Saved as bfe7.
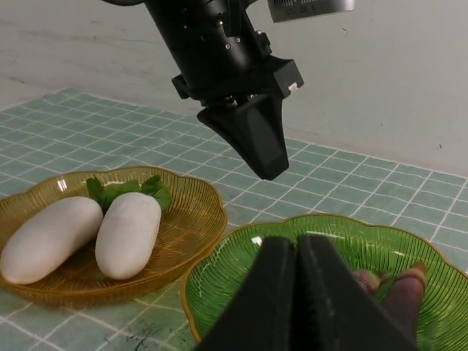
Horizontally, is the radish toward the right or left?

left

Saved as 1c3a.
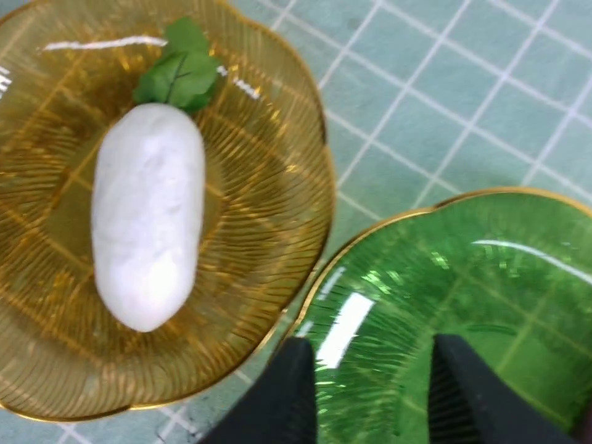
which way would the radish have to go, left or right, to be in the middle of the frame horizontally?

right

